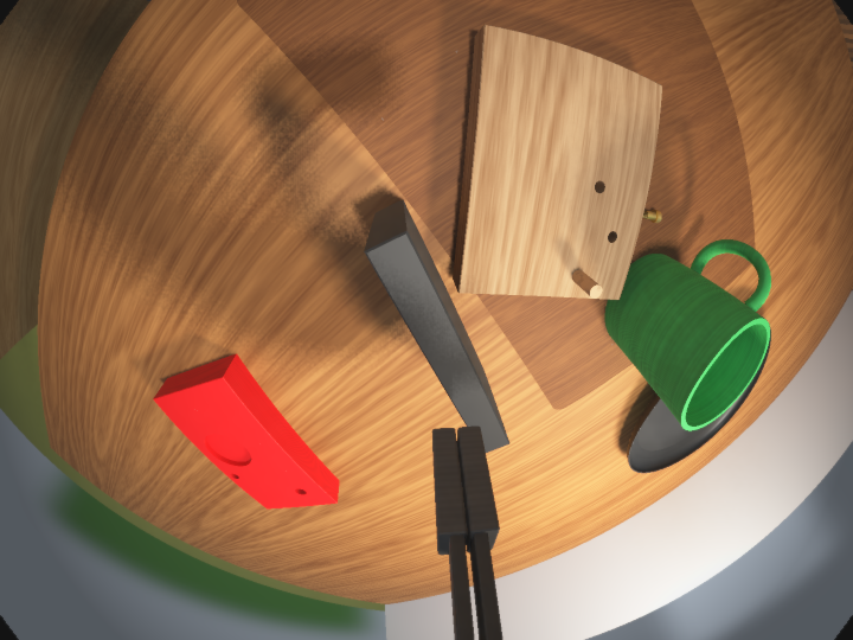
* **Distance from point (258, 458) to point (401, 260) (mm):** 224
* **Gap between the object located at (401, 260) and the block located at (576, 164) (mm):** 6
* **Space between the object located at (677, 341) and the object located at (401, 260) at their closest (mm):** 100
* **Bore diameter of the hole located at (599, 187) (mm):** 7
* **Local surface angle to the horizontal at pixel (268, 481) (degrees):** 0
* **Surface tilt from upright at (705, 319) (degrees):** 0
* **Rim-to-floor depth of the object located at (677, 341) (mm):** 93
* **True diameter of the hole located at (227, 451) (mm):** 45
